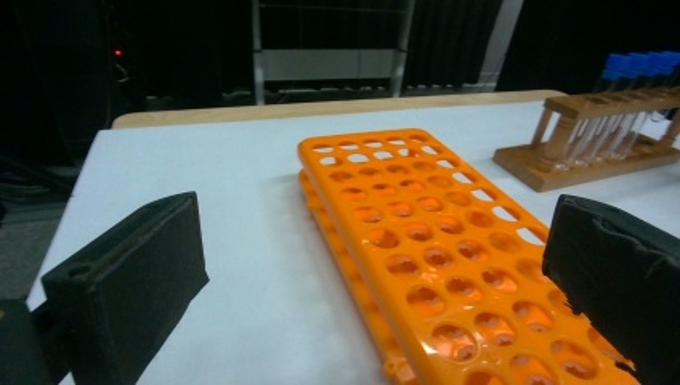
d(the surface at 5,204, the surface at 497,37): 3.0 meters
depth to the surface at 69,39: 1.1 meters
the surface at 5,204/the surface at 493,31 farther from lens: The surface at 493,31
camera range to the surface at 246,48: 2.1 meters
